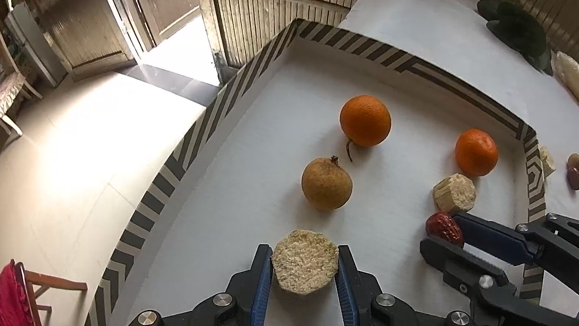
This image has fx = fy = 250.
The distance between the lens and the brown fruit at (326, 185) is 0.12 m.
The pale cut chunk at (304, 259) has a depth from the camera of 0.11 m.
